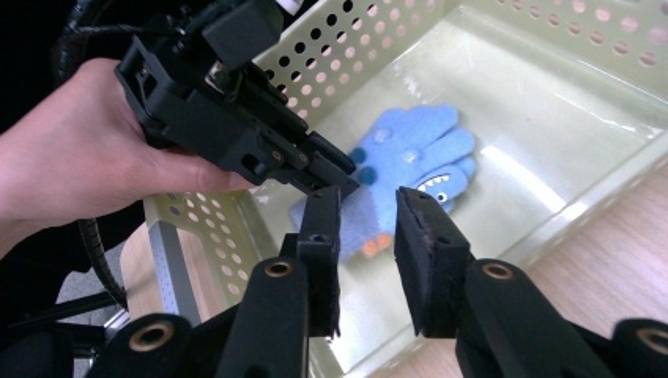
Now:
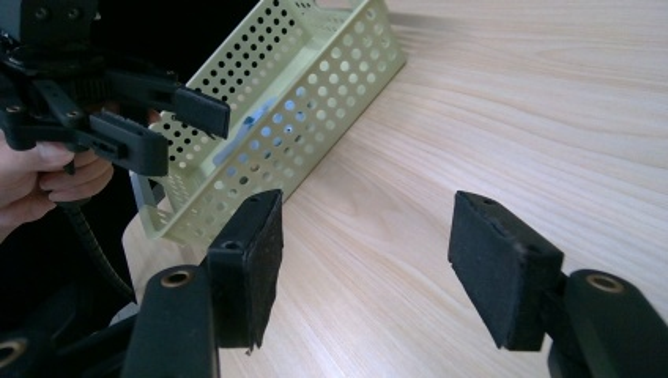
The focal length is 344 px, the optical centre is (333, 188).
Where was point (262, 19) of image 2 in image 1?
out of view
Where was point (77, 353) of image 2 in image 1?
on the gripper
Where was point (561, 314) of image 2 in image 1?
on the gripper
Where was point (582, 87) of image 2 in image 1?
out of view
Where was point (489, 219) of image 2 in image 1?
on the gripper
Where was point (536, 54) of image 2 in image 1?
out of view
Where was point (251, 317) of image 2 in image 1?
on the gripper
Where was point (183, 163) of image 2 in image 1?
hidden
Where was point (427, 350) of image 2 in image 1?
out of view
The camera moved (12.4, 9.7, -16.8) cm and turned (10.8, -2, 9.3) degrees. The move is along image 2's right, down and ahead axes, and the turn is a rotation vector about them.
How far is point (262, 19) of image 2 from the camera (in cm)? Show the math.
Match in image 1: out of view, so can't triangulate
Depth ~ 45.3 cm
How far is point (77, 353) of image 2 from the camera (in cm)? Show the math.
Match in image 1: it moves with the camera, so can't triangulate
Depth ~ 5.9 cm
